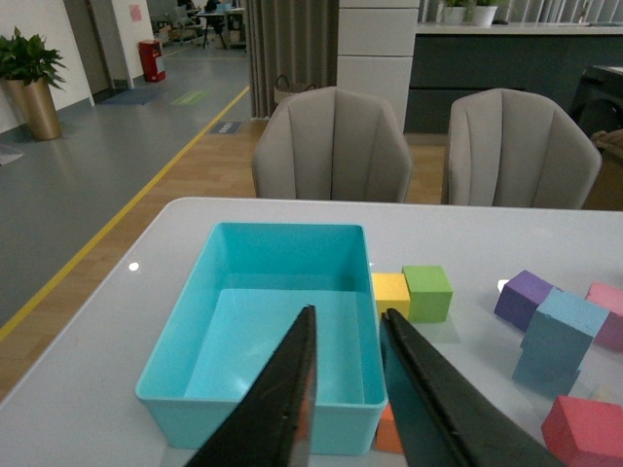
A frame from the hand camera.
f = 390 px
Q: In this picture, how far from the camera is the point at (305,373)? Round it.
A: About 7 centimetres from the camera.
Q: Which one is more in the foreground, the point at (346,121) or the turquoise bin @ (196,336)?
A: Going with the turquoise bin @ (196,336).
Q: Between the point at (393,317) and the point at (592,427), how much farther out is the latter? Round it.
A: Estimated 28 centimetres.
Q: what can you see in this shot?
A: A white table with a turquoise bin and coloured blocks, dark gripper fingers in front, and grey chairs, potted plants, cabinets and a curtain behind.
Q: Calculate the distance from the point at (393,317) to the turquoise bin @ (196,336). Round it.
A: I'd say 47 centimetres.
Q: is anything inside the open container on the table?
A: no, it's empty
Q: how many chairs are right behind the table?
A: two
